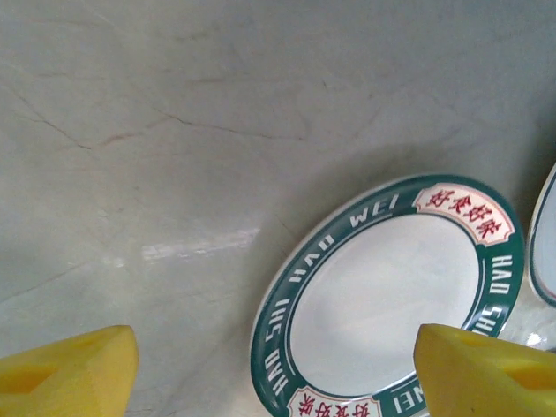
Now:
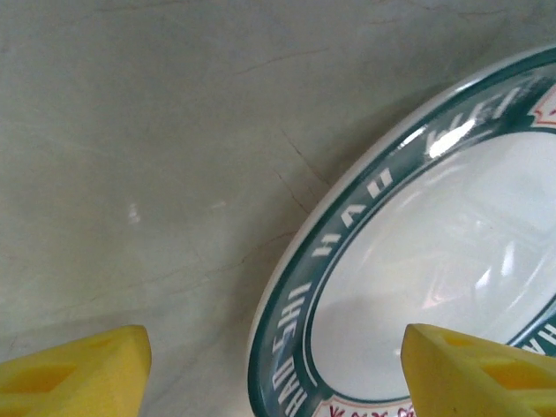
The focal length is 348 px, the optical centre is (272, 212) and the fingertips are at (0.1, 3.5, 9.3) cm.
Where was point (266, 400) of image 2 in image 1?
[261, 376]
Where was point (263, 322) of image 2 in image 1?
[260, 320]
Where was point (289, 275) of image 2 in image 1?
[275, 292]
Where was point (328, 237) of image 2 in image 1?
[298, 271]
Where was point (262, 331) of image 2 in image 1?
[260, 326]
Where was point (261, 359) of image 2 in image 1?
[259, 344]
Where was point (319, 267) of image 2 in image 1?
[294, 289]
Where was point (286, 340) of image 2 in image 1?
[274, 335]
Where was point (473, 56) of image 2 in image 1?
[378, 174]
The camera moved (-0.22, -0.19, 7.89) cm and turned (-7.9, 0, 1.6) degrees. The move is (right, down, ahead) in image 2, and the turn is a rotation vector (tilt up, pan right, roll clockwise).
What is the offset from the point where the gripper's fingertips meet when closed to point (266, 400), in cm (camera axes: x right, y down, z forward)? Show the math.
Same point in image 1: (261, 376)
Lens distortion: small
With the camera's turn undone = (261, 376) rotated by (7.9, 0, -1.6) degrees = (265, 321)
Shift in y = 321 − 400 = -79 px
Pixels from centre = 321 − 212 = 109 px
Depth = (focal length × move down − pixels from centre × move ahead) ÷ shift = (348 × (-0.19) − 109 × 7.89) ÷ (-79) = (-66.12 − 860.01) ÷ (-79) = -926.13 ÷ (-79) = 11.7 cm
Right of the camera = (x − centre x) × depth ÷ focal length = (266 − 272) × 11.7 ÷ 348 = -0.2 cm
Down from the camera = (y − centre y) × depth ÷ focal length = (400 − 212) × 11.7 ÷ 348 = 6.3 cm
Offset = (right, down, depth) − fingertips = (-0.2, 6.3, 11.7) − (0.1, 3.5, 9.3) = (-0.3, 2.8, 2.4) cm
Would the fingertips close on that exact spot? no
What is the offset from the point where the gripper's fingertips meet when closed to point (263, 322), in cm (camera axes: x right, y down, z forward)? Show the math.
Same point in image 1: (260, 320)
Lens distortion: small
With the camera's turn undone = (260, 320) rotated by (7.9, 0, -1.6) degrees = (263, 270)
Shift in y = 270 − 322 = -52 px
Pixels from centre = 270 − 212 = 58 px
Depth = (focal length × move down − pixels from centre × move ahead) ÷ shift = (348 × (-0.19) − 58 × 7.89) ÷ (-52) = (-66.12 − 457.62) ÷ (-52) = -523.74 ÷ (-52) = 10.1 cm
Right of the camera = (x − centre x) × depth ÷ focal length = (263 − 272) × 10.1 ÷ 348 = -0.3 cm
Down from the camera = (y − centre y) × depth ÷ focal length = (322 − 212) × 10.1 ÷ 348 = 3.2 cm
Offset = (right, down, depth) − fingertips = (-0.3, 3.2, 10.1) − (0.1, 3.5, 9.3) = (-0.4, -0.3, 0.8) cm
Would the fingertips close on that exact spot? maybe
